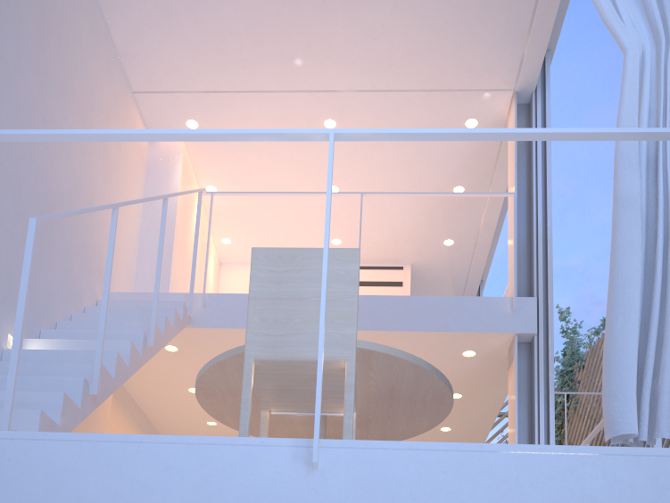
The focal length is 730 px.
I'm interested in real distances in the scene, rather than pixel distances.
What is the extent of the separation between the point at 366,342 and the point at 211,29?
2429 millimetres

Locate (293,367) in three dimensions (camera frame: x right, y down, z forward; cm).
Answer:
(-7, 19, 130)

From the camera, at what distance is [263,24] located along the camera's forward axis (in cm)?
362

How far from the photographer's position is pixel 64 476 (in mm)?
1031

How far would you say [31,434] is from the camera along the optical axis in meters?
1.07

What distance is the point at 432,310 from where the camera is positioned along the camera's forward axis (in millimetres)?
3269

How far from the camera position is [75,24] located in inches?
129

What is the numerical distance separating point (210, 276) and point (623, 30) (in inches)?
135

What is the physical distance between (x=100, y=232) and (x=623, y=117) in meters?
2.38

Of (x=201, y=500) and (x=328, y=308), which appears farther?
(x=328, y=308)

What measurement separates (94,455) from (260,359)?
13.7 inches

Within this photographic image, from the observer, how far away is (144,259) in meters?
3.80

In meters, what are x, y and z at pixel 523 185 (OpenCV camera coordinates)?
(0.84, -0.26, 3.68)

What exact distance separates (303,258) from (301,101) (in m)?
2.64

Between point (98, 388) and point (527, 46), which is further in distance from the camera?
point (527, 46)

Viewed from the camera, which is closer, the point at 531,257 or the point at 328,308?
the point at 328,308

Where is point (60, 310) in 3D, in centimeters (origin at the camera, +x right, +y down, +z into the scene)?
(-101, 20, 282)

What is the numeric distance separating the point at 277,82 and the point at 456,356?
4.82 feet

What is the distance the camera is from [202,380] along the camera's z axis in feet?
5.49

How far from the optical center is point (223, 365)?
5.27 ft

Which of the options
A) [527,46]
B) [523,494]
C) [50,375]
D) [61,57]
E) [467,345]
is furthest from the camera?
[527,46]

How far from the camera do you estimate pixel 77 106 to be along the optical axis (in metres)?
3.20

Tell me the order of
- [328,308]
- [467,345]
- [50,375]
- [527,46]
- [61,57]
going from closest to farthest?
1. [328,308]
2. [50,375]
3. [61,57]
4. [467,345]
5. [527,46]
